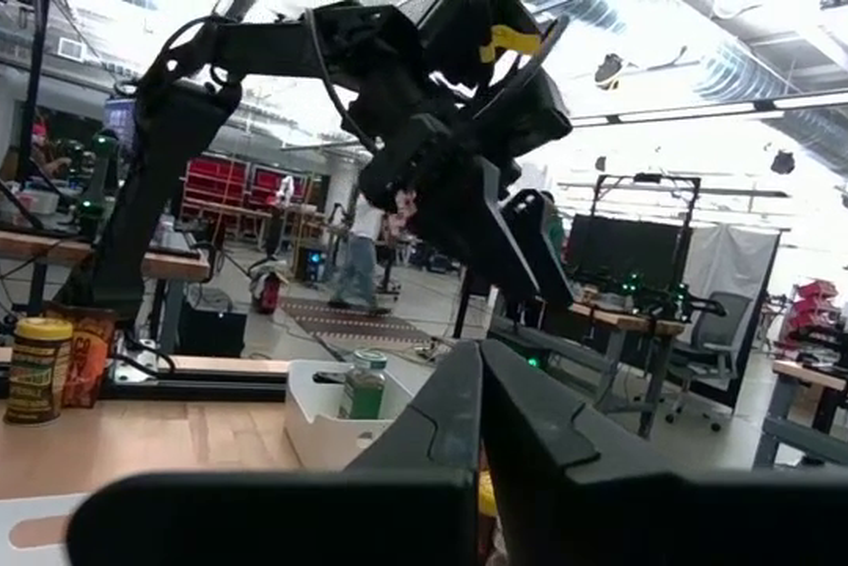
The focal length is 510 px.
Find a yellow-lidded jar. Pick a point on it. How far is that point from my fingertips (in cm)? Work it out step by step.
Where the fingertips would meet: at (470, 366), depth: about 10.9 cm
Yellow-lidded jar: at (43, 335), depth: about 53.0 cm
Forward = object depth - fingertip depth = 53.0 - 10.9 = 42.1 cm
Right of the fingertips: about -40.7 cm
Down from the fingertips: about 4.0 cm
Straight-line distance = sqrt(forward^2 + right^2 + down^2) = sqrt(42.1^2 + (-40.7)^2 + 4.0^2) = 58.7 cm
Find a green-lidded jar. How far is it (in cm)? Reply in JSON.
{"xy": [365, 378], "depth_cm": 63.4}
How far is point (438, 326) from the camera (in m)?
5.382
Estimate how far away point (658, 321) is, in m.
3.471
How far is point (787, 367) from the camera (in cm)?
256.6
